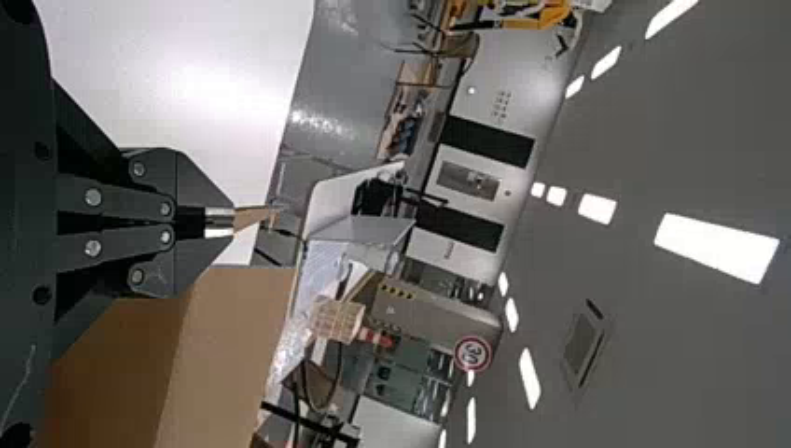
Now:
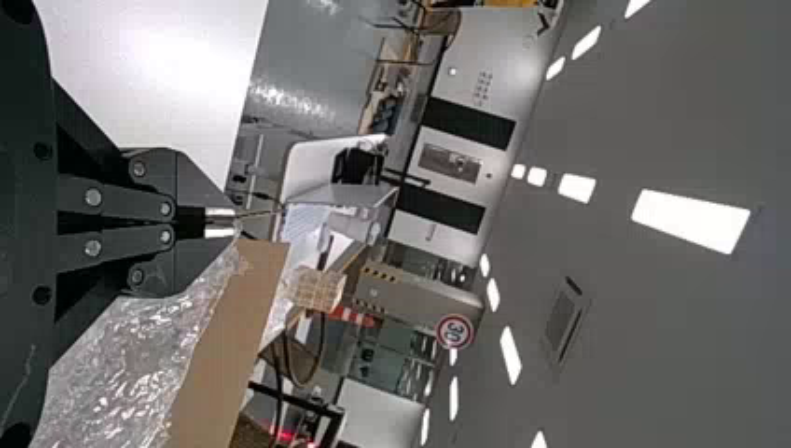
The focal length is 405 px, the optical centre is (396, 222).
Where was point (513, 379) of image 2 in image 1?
[533, 403]
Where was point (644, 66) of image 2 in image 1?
[665, 87]
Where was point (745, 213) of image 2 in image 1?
[774, 243]
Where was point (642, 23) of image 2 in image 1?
[664, 44]
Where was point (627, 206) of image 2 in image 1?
[650, 230]
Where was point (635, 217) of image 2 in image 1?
[657, 242]
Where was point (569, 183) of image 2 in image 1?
[590, 204]
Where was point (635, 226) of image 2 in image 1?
[657, 251]
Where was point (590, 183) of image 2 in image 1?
[611, 205]
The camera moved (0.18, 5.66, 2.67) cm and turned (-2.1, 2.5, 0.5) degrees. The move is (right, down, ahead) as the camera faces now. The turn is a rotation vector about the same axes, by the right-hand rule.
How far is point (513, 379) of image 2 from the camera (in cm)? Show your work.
In image 1: (533, 403)
Lens distortion: small
With the camera's turn undone = (533, 403) rotated by (2.1, -2.5, -0.5) degrees = (513, 382)
Shift in y = 382 − 379 = 3 px, too small to triangulate
Estimated depth ≈ 509.4 cm
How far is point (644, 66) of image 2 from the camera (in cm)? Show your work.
In image 1: (665, 87)
Lens distortion: small
With the camera's turn undone = (665, 87) rotated by (2.1, -2.5, -0.5) degrees = (642, 72)
Shift in y = 72 − 66 = 6 px, too small to triangulate
Estimated depth ≈ 433.4 cm
